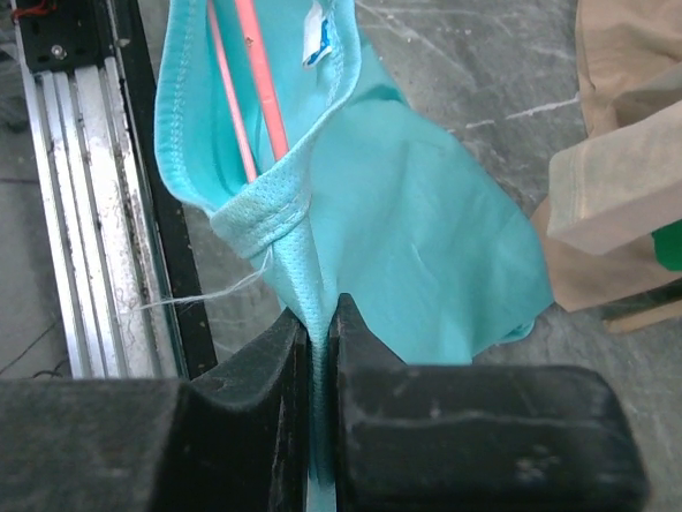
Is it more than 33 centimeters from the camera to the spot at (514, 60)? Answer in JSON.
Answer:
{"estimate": true}
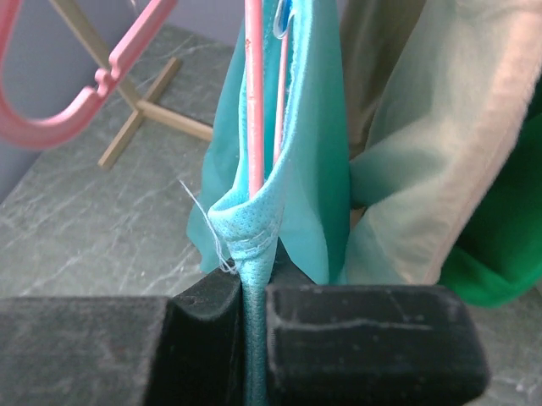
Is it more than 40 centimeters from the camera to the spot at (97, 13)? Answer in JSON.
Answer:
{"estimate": true}
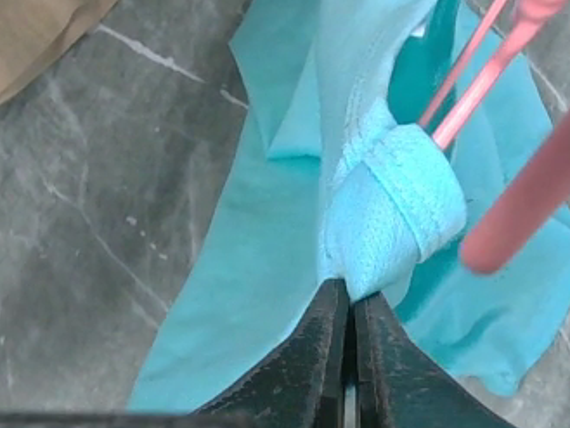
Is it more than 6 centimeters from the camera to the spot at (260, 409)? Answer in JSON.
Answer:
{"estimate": true}
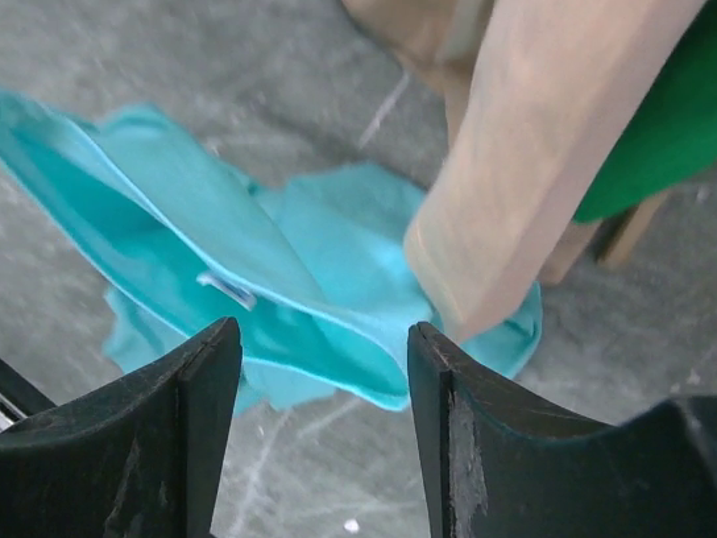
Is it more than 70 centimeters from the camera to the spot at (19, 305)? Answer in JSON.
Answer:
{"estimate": false}
